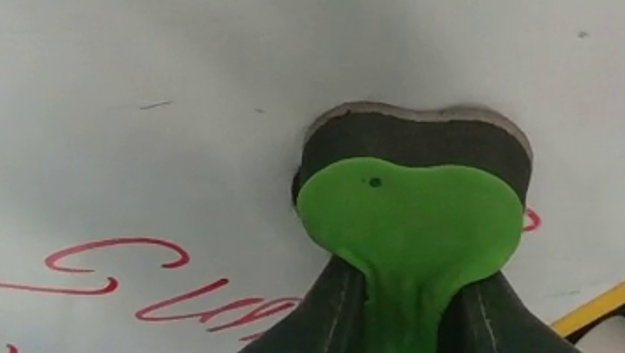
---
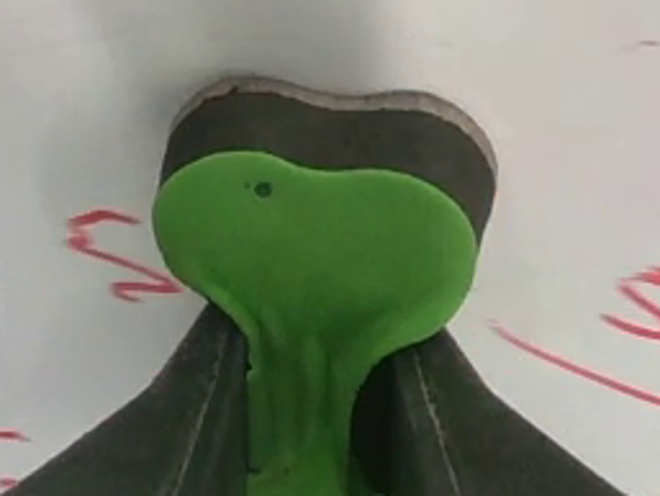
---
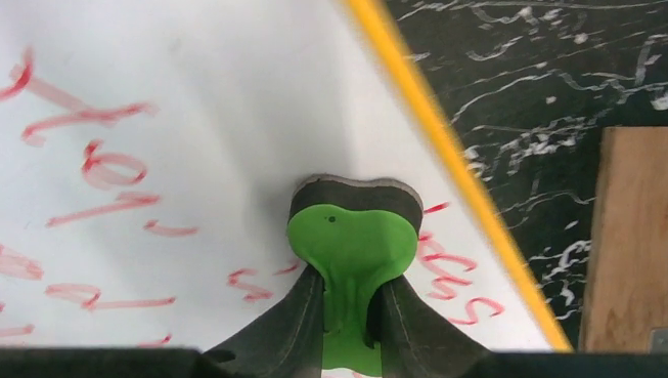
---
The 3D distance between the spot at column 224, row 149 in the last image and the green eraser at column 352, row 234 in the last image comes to 4.3 centimeters.
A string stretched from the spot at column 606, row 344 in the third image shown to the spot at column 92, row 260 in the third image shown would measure 39.0 centimeters.
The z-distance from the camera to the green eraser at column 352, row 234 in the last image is 11.9 centimeters.
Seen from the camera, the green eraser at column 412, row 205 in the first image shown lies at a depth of 11.7 centimeters.
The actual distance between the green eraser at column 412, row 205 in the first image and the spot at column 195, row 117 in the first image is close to 4.1 centimeters.
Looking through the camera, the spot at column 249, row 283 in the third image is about 16.7 centimeters away.
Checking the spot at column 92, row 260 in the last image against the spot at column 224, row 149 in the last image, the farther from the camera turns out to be the spot at column 92, row 260 in the last image.
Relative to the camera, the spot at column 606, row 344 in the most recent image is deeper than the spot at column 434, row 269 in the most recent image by 20.4 centimeters.
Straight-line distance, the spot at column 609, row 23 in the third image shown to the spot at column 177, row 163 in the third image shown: 33.7 centimeters.
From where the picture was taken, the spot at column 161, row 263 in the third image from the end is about 16.6 centimeters away.
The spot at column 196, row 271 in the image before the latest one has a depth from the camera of 12.6 centimeters.
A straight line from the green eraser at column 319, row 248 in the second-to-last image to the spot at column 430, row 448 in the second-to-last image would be 3.0 centimeters long.
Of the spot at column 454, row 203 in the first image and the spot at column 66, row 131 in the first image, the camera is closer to the spot at column 454, row 203 in the first image.
